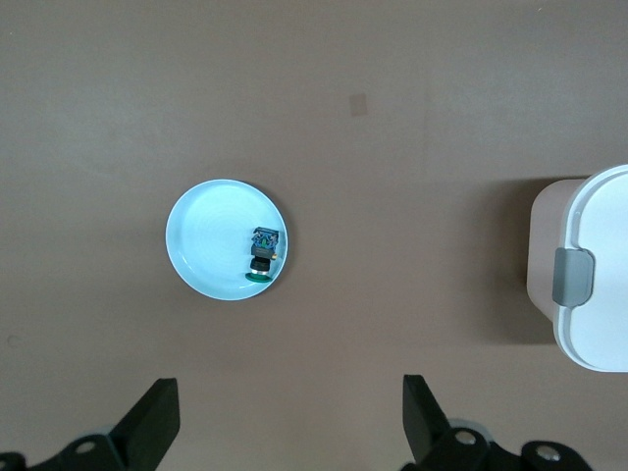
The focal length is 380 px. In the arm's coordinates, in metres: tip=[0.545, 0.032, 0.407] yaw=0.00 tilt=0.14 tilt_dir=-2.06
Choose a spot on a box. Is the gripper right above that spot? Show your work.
Box: pixel (594, 285)
Spot straight below the gripper: (329, 221)
Gap right in the picture ≈ 0.294 m
Gap up in the picture ≈ -0.046 m
Picture right, in the arm's axes = (cos(yaw), sin(yaw)) = (cos(0.00), sin(0.00)) = (1.000, 0.000)
Picture up, in the arm's axes = (-sin(yaw), cos(yaw)) = (0.000, 1.000)
Move = gap right × picture right + gap up × picture up = 0.294 × (1.000, 0.000) + (-0.046) × (0.000, 1.000) = (0.294, -0.046) m
Goal = tip + move = (0.545, 0.032) + (0.294, -0.046) = (0.839, -0.014) m
Distance to move = √(0.294² + (-0.046)²) = 0.298 m
Lined up (within 0.02 m)? 0.298 ≥ 0.02, so no
